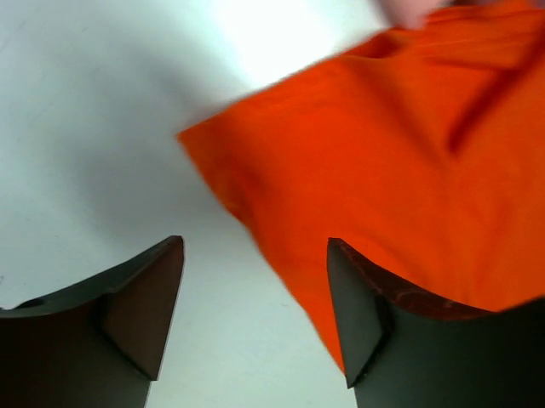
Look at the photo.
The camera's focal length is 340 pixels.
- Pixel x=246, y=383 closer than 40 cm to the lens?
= yes
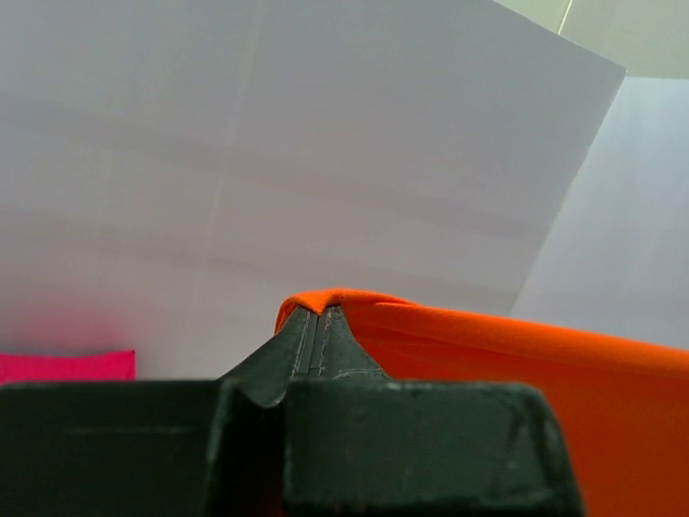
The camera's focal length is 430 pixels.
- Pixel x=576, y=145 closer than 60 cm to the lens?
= no
